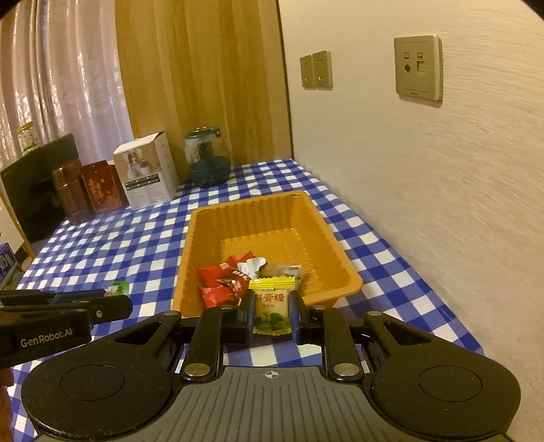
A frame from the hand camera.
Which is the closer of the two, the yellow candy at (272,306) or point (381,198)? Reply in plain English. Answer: The closer one is the yellow candy at (272,306).
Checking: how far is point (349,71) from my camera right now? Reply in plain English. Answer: Its depth is about 38.2 centimeters.
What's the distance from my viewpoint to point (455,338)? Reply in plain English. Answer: About 23.4 centimeters.
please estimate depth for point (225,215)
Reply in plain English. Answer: 46.7 centimeters, roughly.
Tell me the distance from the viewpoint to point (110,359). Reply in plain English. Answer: Point (110,359) sits about 5.3 centimeters away.
